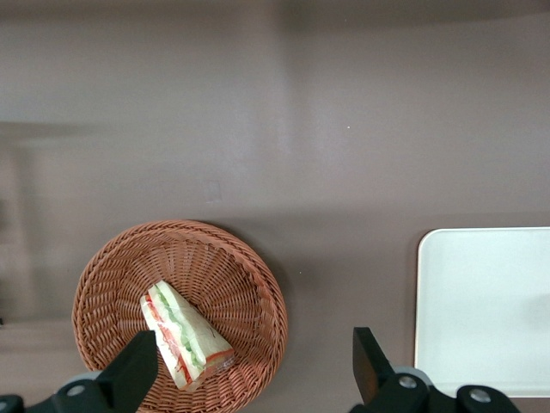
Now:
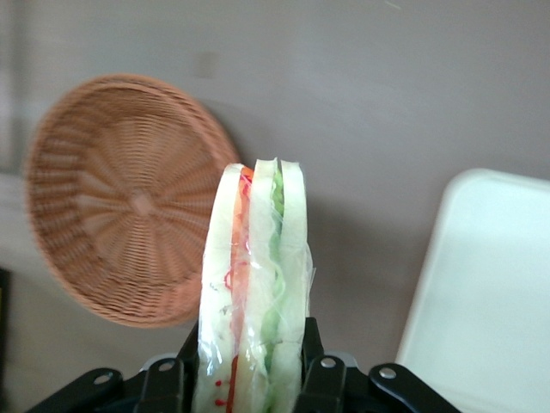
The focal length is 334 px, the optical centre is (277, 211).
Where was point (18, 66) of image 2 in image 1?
[31, 223]
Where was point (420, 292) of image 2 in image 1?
[415, 320]
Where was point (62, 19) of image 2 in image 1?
[70, 176]
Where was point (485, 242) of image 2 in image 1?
[448, 274]
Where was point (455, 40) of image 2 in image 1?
[394, 144]
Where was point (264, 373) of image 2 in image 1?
out of view
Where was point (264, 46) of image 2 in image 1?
[258, 170]
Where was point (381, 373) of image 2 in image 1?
on the gripper
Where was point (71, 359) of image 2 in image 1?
out of view
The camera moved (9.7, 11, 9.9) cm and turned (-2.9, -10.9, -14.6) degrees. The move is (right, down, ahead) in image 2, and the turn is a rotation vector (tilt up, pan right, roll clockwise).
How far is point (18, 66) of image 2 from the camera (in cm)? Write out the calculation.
Match in image 1: (31, 223)
Lens distortion: small
Corrected for the turn = (31, 223) rotated by (2.9, 10.9, 14.6) degrees = (123, 157)
Parallax in x = 123 − 18 = 105 px
Pixels from centre = 123 − 277 = -154 px
Depth = (focal length × move right − pixels from centre × move ahead) / parallax = (334 × 9.7 − (-154) × 9.9) / 105 = (3239.8 − (-1524.6)) / 105 = 4764.4 / 105 = 45.4 cm
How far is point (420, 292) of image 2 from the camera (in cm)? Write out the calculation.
Match in image 1: (415, 320)
Lens distortion: small
Corrected for the turn = (415, 320) rotated by (2.9, 10.9, 14.6) degrees = (459, 353)
Parallax in y = 353 − 292 = 61 px
Pixels from centre = 353 − 211 = 142 px
Depth = (focal length × move down − pixels from centre × move ahead) / parallax = (334 × 11 − 142 × 9.9) / 61 = (3674 − 1405.8) / 61 = 2268.2 / 61 = 37.2 cm
